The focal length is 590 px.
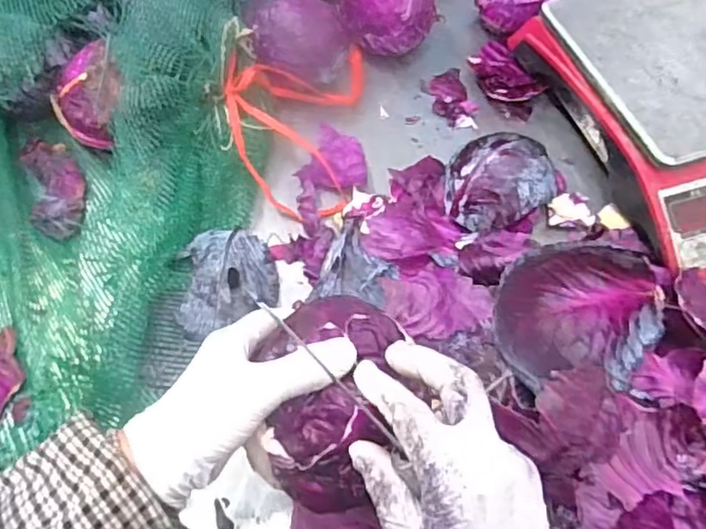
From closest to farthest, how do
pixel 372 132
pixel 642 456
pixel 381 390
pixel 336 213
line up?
pixel 381 390 → pixel 642 456 → pixel 336 213 → pixel 372 132

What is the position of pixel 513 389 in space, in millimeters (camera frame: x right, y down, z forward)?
(123, 95, 492)

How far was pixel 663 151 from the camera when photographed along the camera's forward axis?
0.535 meters

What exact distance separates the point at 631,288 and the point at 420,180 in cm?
22.1

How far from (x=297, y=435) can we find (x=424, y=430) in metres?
0.073

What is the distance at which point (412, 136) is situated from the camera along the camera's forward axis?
0.659 m

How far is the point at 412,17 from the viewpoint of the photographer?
0.631m

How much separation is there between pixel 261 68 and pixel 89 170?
0.213 metres

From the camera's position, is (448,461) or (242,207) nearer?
(448,461)

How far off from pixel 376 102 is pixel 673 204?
31.5 cm

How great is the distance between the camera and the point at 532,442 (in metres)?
0.464

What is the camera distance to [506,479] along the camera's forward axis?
28.3 cm

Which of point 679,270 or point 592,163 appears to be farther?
point 592,163

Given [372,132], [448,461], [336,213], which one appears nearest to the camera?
[448,461]

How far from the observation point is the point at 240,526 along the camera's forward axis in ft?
1.564

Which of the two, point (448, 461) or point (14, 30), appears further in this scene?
point (14, 30)

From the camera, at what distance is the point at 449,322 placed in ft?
1.734

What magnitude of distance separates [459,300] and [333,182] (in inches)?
6.88

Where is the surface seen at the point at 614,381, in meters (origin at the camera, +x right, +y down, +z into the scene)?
(0.194, 0.085, 0.480)

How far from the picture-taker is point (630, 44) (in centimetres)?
58.8

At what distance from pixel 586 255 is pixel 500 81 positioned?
0.889 feet

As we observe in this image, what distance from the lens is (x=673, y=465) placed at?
467 mm

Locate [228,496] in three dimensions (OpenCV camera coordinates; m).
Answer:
(-0.100, 0.180, 0.484)
